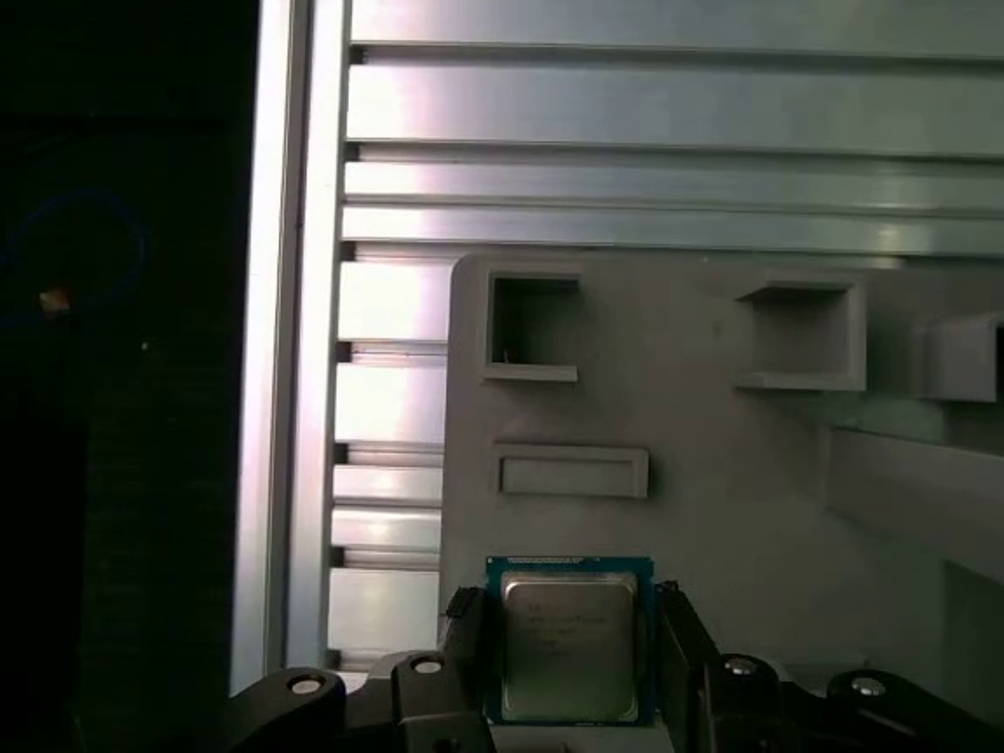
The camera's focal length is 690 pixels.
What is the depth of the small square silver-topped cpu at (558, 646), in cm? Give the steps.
Physical span ≈ 2.7 cm
Edges: (504, 646), (633, 646)
Span in the image = 633 − 504 = 129 px
Depth = focal length × physical span ÷ span in the image = 690 × 2.7 ÷ 129 = 14.4 cm
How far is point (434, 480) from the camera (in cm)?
26.8
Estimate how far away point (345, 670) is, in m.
0.267
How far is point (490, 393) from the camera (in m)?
0.262
